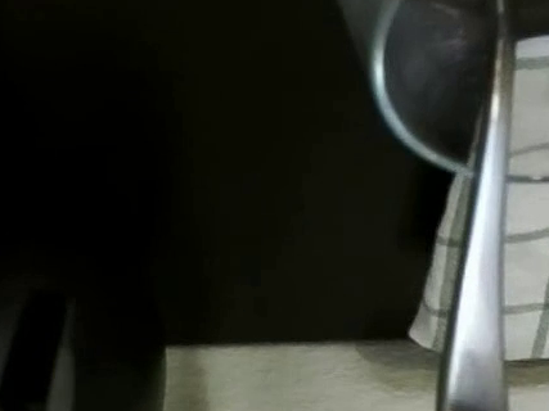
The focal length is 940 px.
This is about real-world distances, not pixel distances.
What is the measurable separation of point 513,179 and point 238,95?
0.317 feet

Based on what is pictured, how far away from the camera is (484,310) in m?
0.183

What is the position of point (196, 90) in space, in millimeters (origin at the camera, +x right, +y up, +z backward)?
(-27, 39, -319)

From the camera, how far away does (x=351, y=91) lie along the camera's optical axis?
322mm

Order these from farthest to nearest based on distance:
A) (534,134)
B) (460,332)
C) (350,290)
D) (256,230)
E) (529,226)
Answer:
(350,290)
(256,230)
(529,226)
(534,134)
(460,332)

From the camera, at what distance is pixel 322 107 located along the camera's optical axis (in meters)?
0.326

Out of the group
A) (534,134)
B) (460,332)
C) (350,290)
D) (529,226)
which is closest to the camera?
(460,332)

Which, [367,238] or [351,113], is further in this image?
[367,238]

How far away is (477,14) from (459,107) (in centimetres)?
2.0

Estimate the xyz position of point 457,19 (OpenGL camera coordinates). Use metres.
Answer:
(0.036, 0.038, -0.199)

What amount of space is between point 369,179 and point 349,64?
0.056 meters

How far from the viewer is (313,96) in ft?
1.059

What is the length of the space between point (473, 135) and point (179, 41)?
0.132 m

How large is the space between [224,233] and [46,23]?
0.389 ft

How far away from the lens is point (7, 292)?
0.321m

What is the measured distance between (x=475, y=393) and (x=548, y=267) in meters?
0.196

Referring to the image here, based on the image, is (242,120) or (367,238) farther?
(367,238)

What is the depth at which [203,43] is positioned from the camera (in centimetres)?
30.4

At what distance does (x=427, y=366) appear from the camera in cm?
43.3

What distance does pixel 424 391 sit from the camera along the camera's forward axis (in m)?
0.426

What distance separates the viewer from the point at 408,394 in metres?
0.425

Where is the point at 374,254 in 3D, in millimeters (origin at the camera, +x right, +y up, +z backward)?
(39, -20, -390)
